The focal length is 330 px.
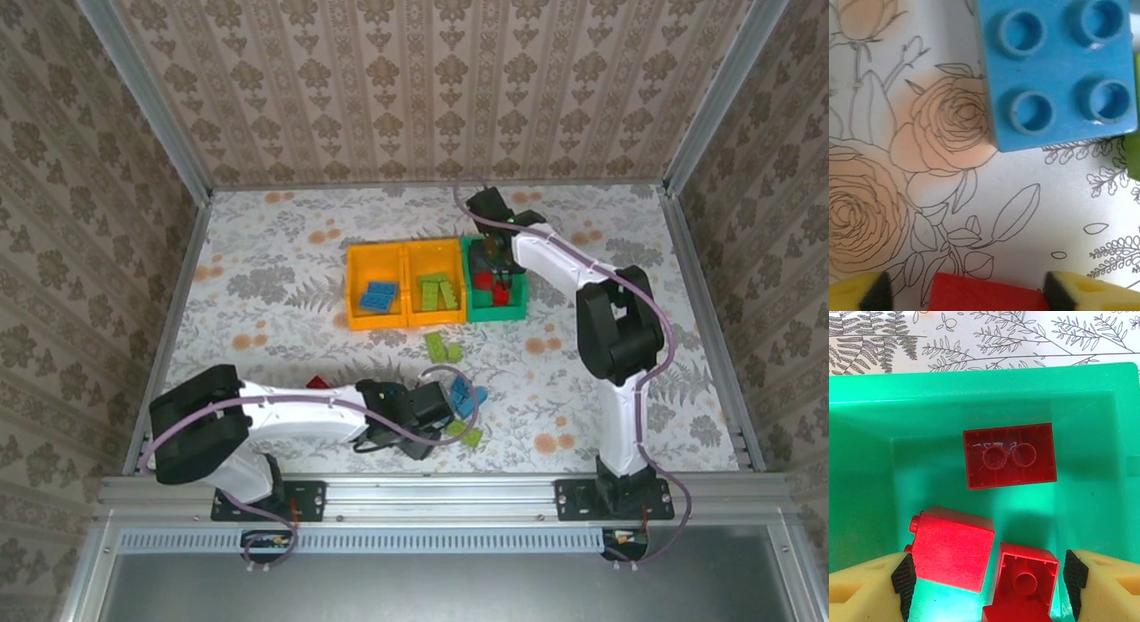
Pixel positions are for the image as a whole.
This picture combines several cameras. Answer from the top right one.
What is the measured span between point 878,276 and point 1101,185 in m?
0.07

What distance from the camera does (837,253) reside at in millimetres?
92

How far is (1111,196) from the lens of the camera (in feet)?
0.31

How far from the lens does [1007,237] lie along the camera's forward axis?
0.10 m

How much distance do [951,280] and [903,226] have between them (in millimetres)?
21

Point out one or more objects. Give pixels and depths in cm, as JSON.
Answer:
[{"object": "blue brick", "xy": [1053, 53], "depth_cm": 7.1}, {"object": "flowered tabletop", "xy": [858, 133], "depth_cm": 8.8}]

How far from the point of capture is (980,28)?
71mm

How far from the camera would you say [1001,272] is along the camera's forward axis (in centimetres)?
9.6

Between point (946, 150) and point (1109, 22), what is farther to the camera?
point (946, 150)

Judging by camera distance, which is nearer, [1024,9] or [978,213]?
[1024,9]

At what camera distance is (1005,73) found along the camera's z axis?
0.233ft

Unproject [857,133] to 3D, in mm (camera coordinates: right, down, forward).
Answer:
(-35, -6, 88)

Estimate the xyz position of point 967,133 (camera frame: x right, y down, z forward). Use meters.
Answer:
(-0.005, -0.006, 0.090)

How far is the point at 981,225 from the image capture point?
0.308ft

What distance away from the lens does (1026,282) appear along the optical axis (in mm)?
97

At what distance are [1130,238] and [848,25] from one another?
99 millimetres

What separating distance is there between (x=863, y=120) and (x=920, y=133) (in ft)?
0.05
